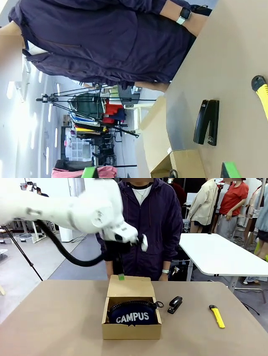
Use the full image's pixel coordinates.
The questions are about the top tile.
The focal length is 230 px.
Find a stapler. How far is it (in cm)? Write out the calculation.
Location: (208, 122)
Edge pixels: (196, 121), (218, 123)
Size in the image = √((218 − 196)² + (123 − 121)²) = 22 px
Physical size ≈ 5.6 cm
Depth = focal length × physical size ÷ size in the image = 230 × 5.6 ÷ 22 = 58.5 cm
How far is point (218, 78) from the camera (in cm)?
57.0
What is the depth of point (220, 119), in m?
0.562
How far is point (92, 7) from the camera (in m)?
0.651
